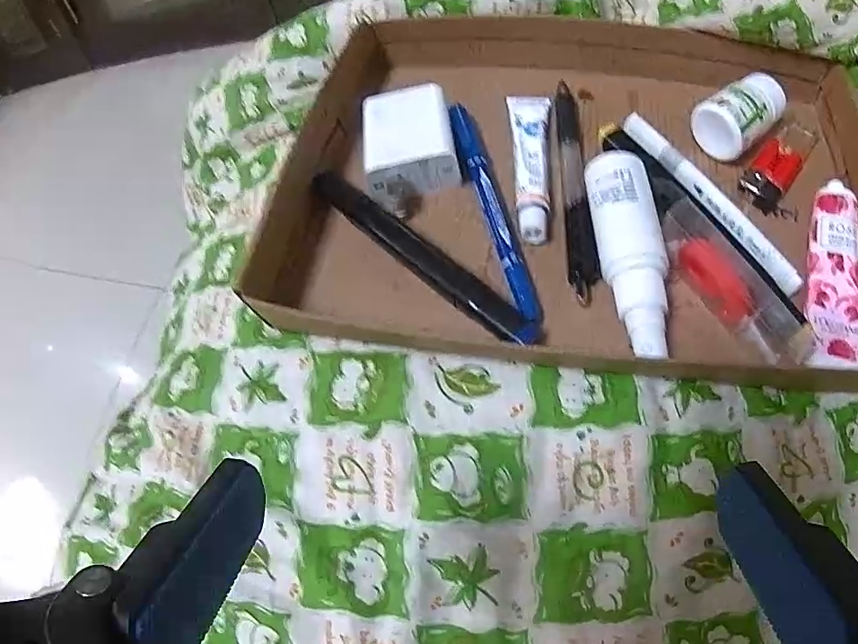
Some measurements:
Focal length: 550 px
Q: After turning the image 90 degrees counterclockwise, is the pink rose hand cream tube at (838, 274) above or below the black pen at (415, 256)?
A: above
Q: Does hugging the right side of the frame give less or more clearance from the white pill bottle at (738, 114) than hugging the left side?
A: less
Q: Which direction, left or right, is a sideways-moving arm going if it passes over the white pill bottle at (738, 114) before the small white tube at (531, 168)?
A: left
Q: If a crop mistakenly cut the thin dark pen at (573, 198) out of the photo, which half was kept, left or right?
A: left
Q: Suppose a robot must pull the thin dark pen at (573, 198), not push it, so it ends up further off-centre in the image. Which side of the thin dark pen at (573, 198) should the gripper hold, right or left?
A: right
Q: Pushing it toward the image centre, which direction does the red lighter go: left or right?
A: left
